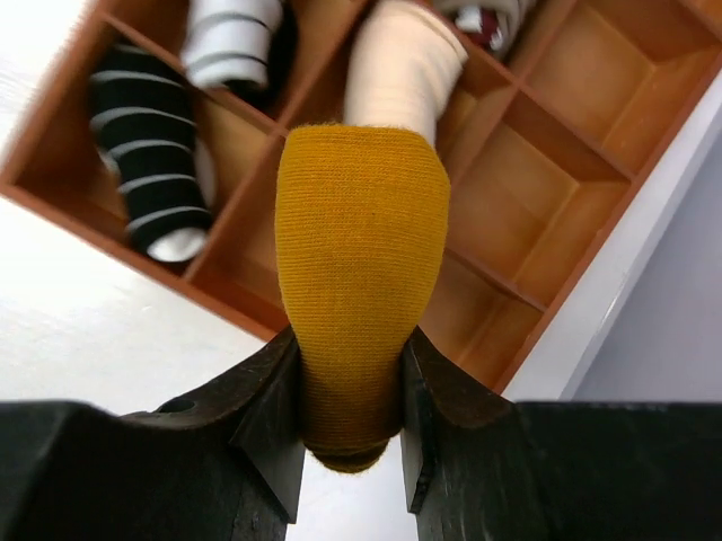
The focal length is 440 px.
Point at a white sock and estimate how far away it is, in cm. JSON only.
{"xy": [402, 69], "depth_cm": 20.0}
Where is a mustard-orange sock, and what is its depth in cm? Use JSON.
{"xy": [355, 260], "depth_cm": 10.1}
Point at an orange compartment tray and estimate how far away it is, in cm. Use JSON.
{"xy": [113, 240], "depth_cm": 20.2}
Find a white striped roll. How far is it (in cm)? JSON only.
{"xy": [231, 34], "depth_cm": 18.4}
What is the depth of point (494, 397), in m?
0.077
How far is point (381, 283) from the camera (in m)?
0.103
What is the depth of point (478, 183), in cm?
26.7
